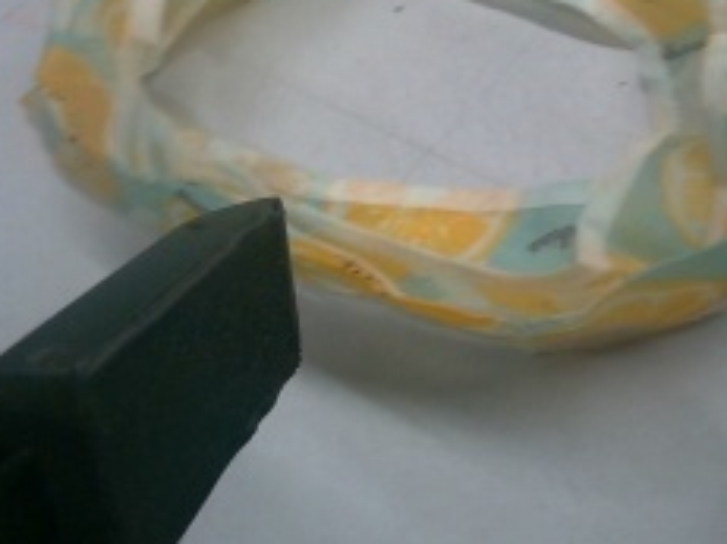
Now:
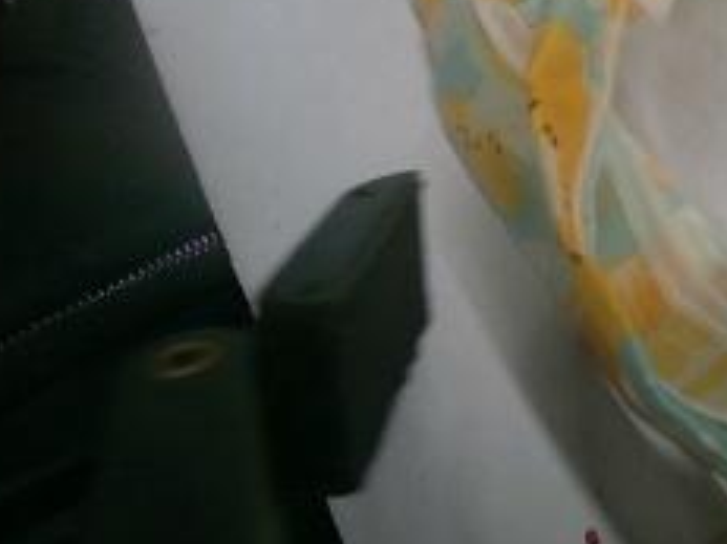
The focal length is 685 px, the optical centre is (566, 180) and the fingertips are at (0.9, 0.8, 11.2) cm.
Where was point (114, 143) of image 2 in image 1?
out of view
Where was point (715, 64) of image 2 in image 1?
[249, 74]
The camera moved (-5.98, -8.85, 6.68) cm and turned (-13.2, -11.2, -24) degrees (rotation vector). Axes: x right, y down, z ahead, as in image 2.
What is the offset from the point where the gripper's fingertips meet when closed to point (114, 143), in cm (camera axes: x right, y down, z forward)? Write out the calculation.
Same point in image 1: out of view, so can't triangulate
Depth by eye ~ 18.6 cm
Right of the camera = (x - centre x) * depth / focal length = (114 - 566) * 18.6 / 685 = -12.3 cm
Down from the camera = (y - centre y) * depth / focal length = (143 - 180) * 18.6 / 685 = -1.0 cm
Offset = (right, down, depth) - fingertips = (-12.3, -1.0, 18.6) - (0.9, 0.8, 11.2) = (-13.2, -1.8, 7.4) cm
Would the fingertips close on that exact spot? no
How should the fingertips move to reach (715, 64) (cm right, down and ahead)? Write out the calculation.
Same point in image 1: (249, 74)
Lens distortion: small
Without the rotation = (249, 74) rotated by (13.2, 11.2, 24) degrees = (481, -179)
Shift in y = -179 - 64 = -243 px
Pixels from centre = -179 - 180 = -359 px
Depth = (focal length * move down - pixels from centre * move ahead) / shift = (685 * (-8.85) - (-359) * 6.68) / (-243) = (-6062.25 - (-2398.12)) / (-243) = -3664.13 / (-243) = 15.1 cm
Right of the camera = (x - centre x) * depth / focal length = (715 - 566) * 15.1 / 685 = 3.3 cm
Down from the camera = (y - centre y) * depth / focal length = (64 - 180) * 15.1 / 685 = -2.6 cm
Offset = (right, down, depth) - fingertips = (3.3, -2.6, 15.1) - (0.9, 0.8, 11.2) = (2.4, -3.4, 3.9) cm
Would the fingertips close on that exact spot? no
